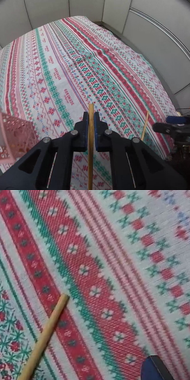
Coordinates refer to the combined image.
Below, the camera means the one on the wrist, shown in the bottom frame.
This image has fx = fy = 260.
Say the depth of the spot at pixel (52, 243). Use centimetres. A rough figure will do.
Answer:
Approx. 17 cm.
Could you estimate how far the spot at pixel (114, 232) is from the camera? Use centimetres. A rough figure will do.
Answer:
Approx. 16 cm.
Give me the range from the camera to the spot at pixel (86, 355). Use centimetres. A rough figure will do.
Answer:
Approx. 16 cm.
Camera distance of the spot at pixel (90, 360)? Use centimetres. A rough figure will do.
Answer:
Approx. 16 cm.
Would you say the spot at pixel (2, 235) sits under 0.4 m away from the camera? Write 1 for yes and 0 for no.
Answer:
1
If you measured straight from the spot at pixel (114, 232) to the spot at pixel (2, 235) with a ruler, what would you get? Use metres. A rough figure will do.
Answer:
Approx. 0.08 m.
